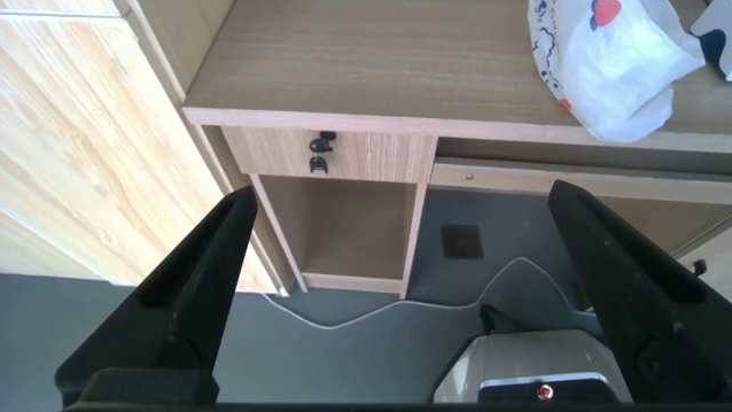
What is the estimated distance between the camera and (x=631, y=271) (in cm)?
9.0

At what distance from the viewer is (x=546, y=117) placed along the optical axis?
462 mm

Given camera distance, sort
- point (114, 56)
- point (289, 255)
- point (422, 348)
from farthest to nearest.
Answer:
point (422, 348) → point (289, 255) → point (114, 56)

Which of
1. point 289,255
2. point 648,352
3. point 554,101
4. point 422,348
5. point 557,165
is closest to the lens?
point 648,352

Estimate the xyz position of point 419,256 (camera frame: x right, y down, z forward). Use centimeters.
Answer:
(15.9, 15.3, 114.6)

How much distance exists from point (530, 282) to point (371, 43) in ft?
2.795

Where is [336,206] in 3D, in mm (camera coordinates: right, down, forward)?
(-86, 1, 1098)

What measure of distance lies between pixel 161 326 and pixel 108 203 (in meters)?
0.735

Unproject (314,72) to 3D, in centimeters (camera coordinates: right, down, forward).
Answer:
(-6.9, -17.7, 50.7)

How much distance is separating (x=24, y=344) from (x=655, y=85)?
1457 millimetres

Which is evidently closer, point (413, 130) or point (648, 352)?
point (648, 352)

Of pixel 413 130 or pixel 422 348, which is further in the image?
pixel 422 348

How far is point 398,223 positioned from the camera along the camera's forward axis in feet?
3.494

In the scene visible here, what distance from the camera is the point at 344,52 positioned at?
20.93 inches

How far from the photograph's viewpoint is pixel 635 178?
1.779 feet

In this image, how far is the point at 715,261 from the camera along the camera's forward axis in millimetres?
731

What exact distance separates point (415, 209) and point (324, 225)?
436 millimetres

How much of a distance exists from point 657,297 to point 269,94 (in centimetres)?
47.1

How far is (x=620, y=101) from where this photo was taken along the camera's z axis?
15.27 inches

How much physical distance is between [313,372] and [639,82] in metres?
0.901

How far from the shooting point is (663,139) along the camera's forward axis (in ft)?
1.507

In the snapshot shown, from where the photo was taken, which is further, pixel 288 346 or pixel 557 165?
pixel 288 346

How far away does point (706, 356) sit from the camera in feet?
0.229
